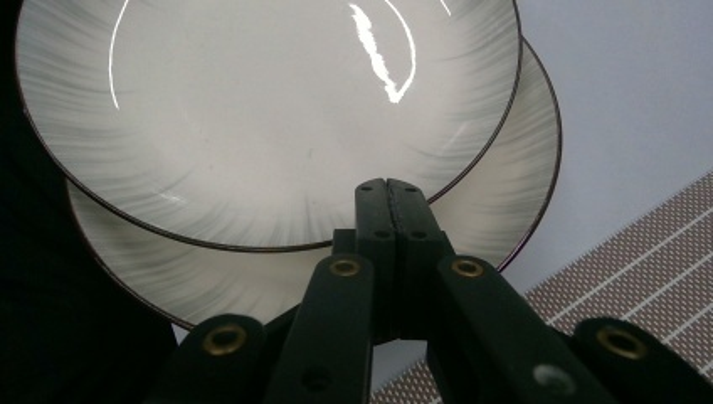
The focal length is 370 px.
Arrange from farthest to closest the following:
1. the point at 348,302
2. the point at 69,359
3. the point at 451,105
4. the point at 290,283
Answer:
the point at 69,359 > the point at 451,105 > the point at 290,283 > the point at 348,302

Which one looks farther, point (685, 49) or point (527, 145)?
point (685, 49)

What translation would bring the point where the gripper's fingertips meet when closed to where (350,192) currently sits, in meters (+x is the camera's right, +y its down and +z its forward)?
(-0.011, -0.010, 0.033)

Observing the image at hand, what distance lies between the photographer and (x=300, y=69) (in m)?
0.179

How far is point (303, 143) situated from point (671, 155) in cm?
17.0

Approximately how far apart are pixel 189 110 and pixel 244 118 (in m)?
0.026

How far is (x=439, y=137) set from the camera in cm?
15.2

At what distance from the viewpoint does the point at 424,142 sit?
6.08 inches

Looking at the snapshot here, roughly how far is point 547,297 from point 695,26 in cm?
20.1

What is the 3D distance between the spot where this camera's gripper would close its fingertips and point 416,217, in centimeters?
2.8

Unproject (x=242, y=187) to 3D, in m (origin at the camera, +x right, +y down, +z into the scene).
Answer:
(-0.045, -0.006, 0.145)

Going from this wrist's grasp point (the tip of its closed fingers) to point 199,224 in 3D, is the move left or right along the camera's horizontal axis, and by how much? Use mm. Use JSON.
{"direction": "left", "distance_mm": 63}

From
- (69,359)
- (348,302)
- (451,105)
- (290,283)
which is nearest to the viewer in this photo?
(348,302)

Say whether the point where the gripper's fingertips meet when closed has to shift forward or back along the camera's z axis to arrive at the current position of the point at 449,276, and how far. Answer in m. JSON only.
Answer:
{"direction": "back", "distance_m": 0.044}

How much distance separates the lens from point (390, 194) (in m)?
0.099

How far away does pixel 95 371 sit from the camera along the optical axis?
185 millimetres

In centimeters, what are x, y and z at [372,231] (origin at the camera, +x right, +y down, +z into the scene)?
(0.4, 0.7, 8.1)

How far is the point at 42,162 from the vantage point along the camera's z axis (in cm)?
22.6

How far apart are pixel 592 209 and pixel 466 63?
84 mm

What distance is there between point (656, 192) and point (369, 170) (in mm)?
127

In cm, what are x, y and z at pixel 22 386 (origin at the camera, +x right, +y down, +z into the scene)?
(-15.9, 8.8, 17.4)

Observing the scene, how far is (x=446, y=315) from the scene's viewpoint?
6.7 cm

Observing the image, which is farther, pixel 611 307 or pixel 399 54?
pixel 399 54

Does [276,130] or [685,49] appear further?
[685,49]

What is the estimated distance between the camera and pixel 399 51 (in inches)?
7.01

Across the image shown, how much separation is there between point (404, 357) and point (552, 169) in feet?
0.267

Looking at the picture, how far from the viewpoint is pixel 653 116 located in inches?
7.08
